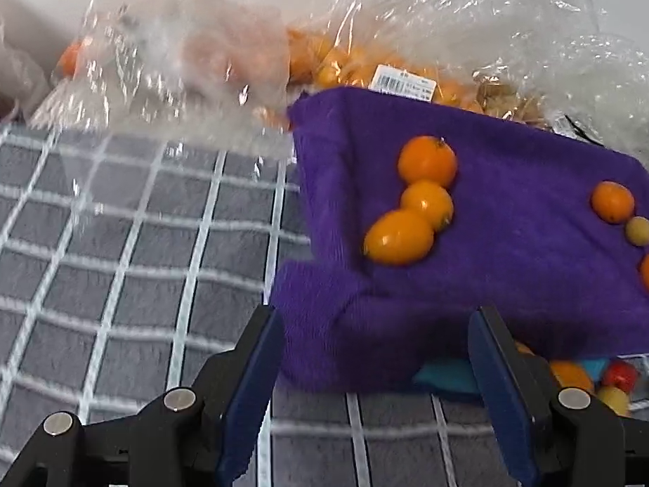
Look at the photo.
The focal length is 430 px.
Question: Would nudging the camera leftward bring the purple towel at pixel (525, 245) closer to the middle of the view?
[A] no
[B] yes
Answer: A

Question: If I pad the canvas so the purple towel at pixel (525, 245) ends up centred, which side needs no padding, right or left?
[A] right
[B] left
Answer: B

